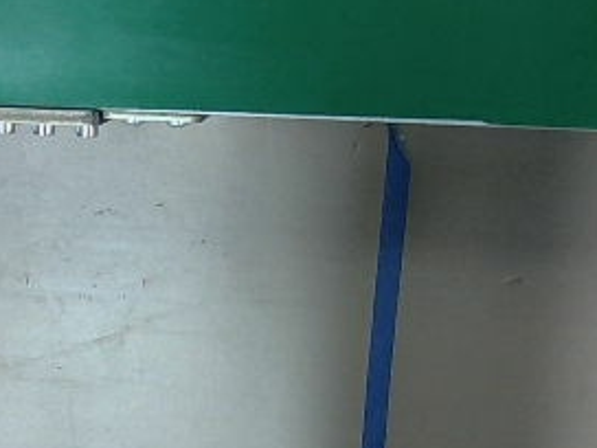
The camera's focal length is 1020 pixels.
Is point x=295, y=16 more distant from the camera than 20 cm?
Yes.
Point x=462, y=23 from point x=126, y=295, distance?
Somewhere around 18.0 cm.
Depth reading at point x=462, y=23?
33.6 cm or so.
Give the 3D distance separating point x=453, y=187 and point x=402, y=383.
Roughly 8.6 cm.
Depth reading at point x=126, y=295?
That's 42.3 cm.
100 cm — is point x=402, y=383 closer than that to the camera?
Yes.
